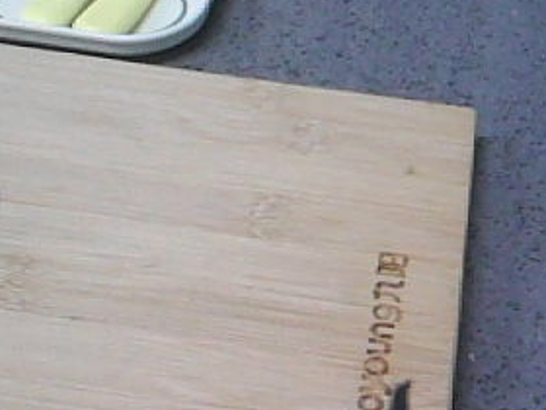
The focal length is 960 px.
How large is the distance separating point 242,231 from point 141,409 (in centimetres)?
7.6

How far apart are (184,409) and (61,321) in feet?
0.168

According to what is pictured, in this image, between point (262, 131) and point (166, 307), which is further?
point (262, 131)

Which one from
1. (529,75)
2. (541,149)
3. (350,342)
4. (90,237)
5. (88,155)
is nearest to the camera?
(350,342)

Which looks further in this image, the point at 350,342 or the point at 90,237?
the point at 90,237

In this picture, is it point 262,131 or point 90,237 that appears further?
point 262,131

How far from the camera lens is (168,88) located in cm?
38.5

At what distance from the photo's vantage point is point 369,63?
0.428m

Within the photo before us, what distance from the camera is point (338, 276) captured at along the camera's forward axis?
0.316 m

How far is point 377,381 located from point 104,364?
3.23 inches

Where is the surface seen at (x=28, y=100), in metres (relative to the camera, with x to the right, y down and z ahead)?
(-0.092, -0.039, 0.379)

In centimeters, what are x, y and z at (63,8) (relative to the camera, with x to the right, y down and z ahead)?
(-9.0, -8.5, 43.3)

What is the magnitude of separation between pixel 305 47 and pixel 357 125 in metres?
0.078

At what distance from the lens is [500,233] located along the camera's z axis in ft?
1.161

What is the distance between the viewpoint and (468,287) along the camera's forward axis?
0.334m

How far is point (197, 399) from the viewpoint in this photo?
283 mm

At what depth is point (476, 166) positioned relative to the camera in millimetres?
381

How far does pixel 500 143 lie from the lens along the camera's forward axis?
1.281 ft

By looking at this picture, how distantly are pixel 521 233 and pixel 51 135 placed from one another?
0.584 feet

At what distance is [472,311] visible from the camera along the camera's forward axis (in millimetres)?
327

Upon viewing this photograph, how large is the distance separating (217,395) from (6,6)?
0.784ft

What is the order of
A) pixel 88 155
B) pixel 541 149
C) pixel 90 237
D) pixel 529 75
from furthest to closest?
pixel 529 75 > pixel 541 149 > pixel 88 155 > pixel 90 237

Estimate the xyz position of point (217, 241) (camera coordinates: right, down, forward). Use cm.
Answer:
(-1.9, 1.2, 32.8)
